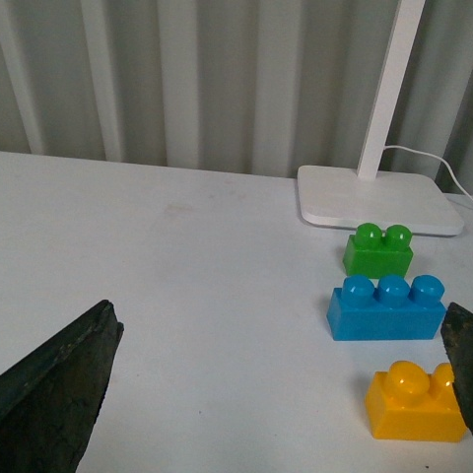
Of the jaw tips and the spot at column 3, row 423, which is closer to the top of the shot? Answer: The jaw tips.
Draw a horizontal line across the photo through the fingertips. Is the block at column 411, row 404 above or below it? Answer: Below.
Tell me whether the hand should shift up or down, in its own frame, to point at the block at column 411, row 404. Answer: down
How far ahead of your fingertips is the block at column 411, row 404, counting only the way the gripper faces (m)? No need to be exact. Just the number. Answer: 0.09
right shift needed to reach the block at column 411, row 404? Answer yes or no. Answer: Yes.
